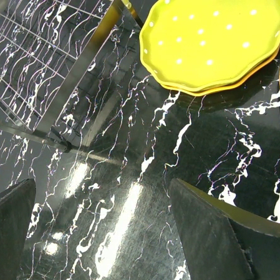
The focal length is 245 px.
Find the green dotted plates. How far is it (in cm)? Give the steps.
Position in the image: (214, 40)
Edges: (140, 48), (279, 48)
Apparent size = 279 - 140 = 139 px
Actual size ≈ 18.2 cm
Depth = focal length * actual size / apparent size = 245 * 18.2 / 139 = 32.1 cm
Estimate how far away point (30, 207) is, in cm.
14.2
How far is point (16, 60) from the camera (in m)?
0.621
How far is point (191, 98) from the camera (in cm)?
36.6
